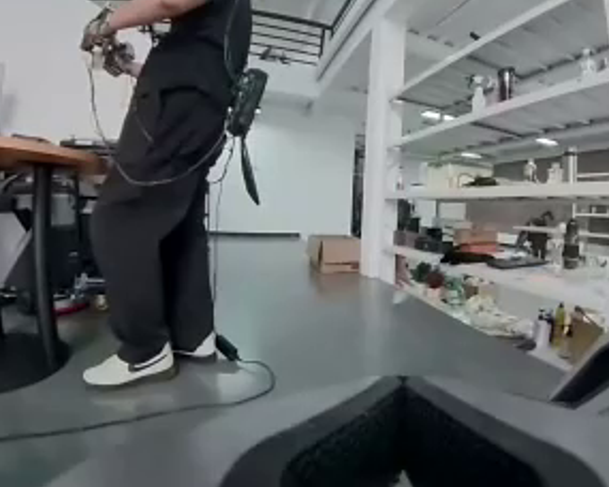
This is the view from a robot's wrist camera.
### Is the surface at (x=336, y=370) nearer to the camera than the surface at (x=131, y=428), or the other way round?
the surface at (x=131, y=428)

### Depth of the surface at (x=263, y=131) minus depth of the surface at (x=120, y=99)?
262.3 cm

### how far away is the surface at (x=389, y=133) from the surface at (x=554, y=291)
190.7 cm

### How far off is the surface at (x=389, y=133) from whoever took this picture?
252.2 cm

### what is distance between the surface at (x=131, y=428) and the surface at (x=336, y=370)
69.8 cm

### Tell me the distance from the viewpoint to the surface at (x=554, y=291).
101.9 cm

### Find the distance between the surface at (x=174, y=201) and the camera.
105.7 cm

